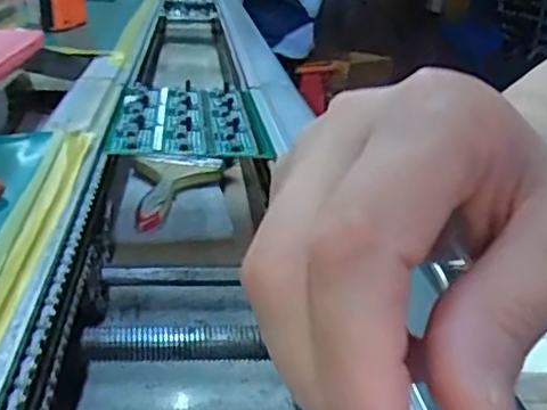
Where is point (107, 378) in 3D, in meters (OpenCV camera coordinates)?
(-0.100, 0.105, 0.397)

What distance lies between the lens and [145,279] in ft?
1.490

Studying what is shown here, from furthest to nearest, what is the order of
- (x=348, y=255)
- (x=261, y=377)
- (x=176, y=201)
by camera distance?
1. (x=176, y=201)
2. (x=261, y=377)
3. (x=348, y=255)

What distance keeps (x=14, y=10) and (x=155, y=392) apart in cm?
74.3

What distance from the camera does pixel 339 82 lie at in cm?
275.8

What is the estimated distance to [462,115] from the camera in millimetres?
135

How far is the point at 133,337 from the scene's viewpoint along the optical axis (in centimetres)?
37.8

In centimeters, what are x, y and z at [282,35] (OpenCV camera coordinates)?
(2.9, -58.1, 229.6)

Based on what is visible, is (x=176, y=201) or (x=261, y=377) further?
(x=176, y=201)

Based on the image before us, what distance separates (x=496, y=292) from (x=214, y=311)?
0.360 meters

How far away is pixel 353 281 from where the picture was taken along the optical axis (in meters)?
0.118

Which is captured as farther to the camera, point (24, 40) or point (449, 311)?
point (24, 40)

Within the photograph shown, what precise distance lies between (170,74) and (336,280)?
1.184 meters

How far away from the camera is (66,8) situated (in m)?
0.986

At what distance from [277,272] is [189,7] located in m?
1.721

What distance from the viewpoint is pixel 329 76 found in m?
2.622

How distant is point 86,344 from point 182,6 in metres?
1.452

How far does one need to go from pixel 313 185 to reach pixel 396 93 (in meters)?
0.028

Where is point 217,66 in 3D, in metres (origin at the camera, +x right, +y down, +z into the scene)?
(-0.122, -0.298, 1.433)

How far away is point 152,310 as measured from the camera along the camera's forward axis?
1.573 ft

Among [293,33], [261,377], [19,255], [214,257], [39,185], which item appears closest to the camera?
[19,255]

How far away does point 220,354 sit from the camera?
1.264 feet

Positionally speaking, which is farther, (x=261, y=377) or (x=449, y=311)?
(x=261, y=377)
